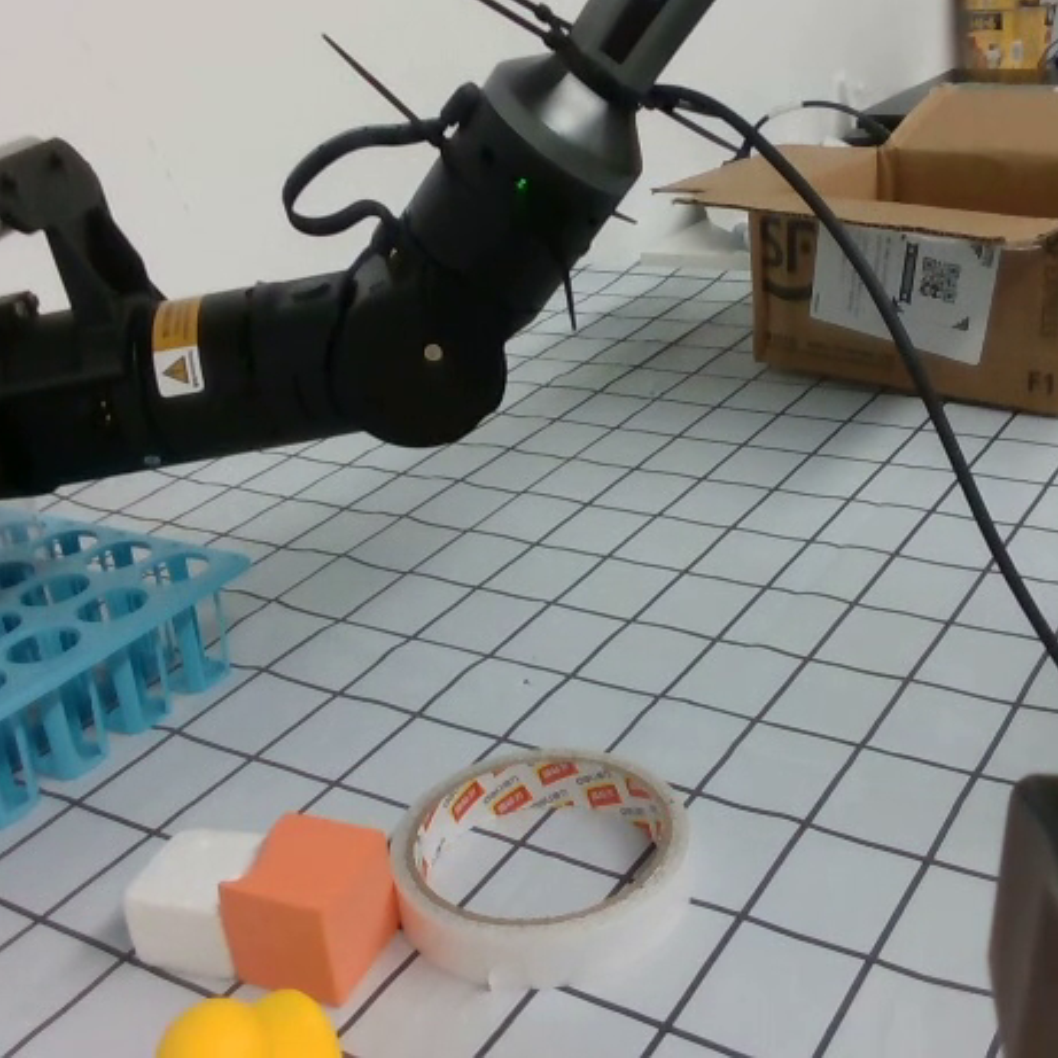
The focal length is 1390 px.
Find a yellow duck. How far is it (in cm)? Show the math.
Position in the image: (285, 1024)
Opposite edges: (173, 1023), (329, 1023)
Span in pixels = 329 − 173 = 156 px
True span ≈ 3.8 cm
Depth = focal length × true span ÷ span in pixels = 1390 × 3.8 ÷ 156 = 33.9 cm
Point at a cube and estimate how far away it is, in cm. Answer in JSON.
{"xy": [310, 914], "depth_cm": 37.6}
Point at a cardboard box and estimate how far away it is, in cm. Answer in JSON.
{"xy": [1010, 306], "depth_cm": 73.4}
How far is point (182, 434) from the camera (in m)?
0.48
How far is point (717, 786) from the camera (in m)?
0.47
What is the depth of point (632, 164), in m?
0.47
